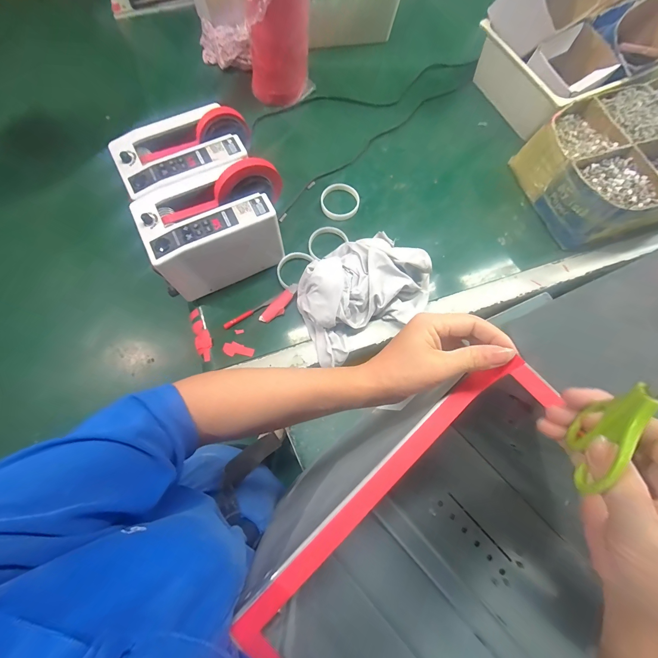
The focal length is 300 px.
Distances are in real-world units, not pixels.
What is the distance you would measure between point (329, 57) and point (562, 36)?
1.721 feet

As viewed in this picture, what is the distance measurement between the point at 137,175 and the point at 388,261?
1.498ft

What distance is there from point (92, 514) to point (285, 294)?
1.432 feet

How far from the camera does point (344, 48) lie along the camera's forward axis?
2.576 feet

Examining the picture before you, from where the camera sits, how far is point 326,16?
719 millimetres

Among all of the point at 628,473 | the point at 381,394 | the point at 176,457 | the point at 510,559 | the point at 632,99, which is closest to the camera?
the point at 628,473

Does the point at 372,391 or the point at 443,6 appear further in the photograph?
the point at 443,6

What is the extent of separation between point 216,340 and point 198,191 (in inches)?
10.35

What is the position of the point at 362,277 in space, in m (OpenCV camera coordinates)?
(0.060, -0.093, 0.537)

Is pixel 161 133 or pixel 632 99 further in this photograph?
pixel 632 99

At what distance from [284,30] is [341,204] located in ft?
1.179

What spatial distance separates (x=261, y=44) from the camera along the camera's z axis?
610mm

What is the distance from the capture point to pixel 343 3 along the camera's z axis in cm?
70.9

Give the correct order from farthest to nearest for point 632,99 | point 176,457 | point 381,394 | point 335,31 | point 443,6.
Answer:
point 443,6 → point 335,31 → point 632,99 → point 176,457 → point 381,394

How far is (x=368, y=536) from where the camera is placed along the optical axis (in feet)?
1.736

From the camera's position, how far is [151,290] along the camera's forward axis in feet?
5.809

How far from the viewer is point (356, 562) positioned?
1.739 ft

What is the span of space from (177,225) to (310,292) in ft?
0.789

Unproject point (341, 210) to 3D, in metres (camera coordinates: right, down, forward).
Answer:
(0.028, -0.259, 0.650)

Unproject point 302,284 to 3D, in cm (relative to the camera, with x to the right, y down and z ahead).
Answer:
(-5.0, -8.3, 56.0)

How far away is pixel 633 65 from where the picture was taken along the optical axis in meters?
0.617

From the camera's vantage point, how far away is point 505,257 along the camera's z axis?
627 mm

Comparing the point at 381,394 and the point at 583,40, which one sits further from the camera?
the point at 583,40
